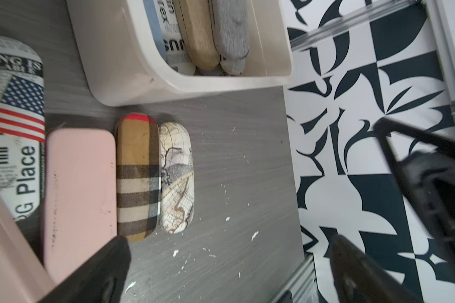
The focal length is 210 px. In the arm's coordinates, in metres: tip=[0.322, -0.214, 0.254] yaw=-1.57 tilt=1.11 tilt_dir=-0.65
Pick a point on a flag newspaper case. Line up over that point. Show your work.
Flag newspaper case: at (14, 118)
Spot straight below the gripper: (75, 224)
Gap right in the picture ~ -0.068 m
Gap up in the picture ~ 0.088 m
Picture right, in the arm's axes = (cos(yaw), sin(yaw)) = (cos(-1.57), sin(-1.57)) = (0.001, -1.000)
Picture up, in the arm's axes = (-sin(yaw), cos(yaw)) = (1.000, 0.001)
Move = gap right * picture right + gap up * picture up = -0.068 * (0.001, -1.000) + 0.088 * (1.000, 0.001) = (0.088, 0.068) m
New position = tip + move = (0.322, -0.214) + (0.088, 0.068) = (0.410, -0.146) m
Distance to move = sqrt(0.088**2 + 0.068**2) = 0.111 m
Lined up to begin with (within 0.02 m)? 0.111 >= 0.02, so no
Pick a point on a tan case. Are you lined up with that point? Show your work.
Tan case: at (193, 15)
Spot straight below the gripper: (75, 224)
Gap right in the picture ~ 0.061 m
Gap up in the picture ~ 0.246 m
Picture right, in the arm's axes = (cos(yaw), sin(yaw)) = (cos(-1.57), sin(-1.57)) = (0.001, -1.000)
Picture up, in the arm's axes = (-sin(yaw), cos(yaw)) = (1.000, 0.001)
Move = gap right * picture right + gap up * picture up = 0.061 * (0.001, -1.000) + 0.246 * (1.000, 0.001) = (0.246, -0.061) m
New position = tip + move = (0.322, -0.214) + (0.246, -0.061) = (0.568, -0.275) m
Distance to move = sqrt(0.246**2 + (-0.061)**2) = 0.253 m
Lined up (within 0.02 m)? 0.253 >= 0.02, so no
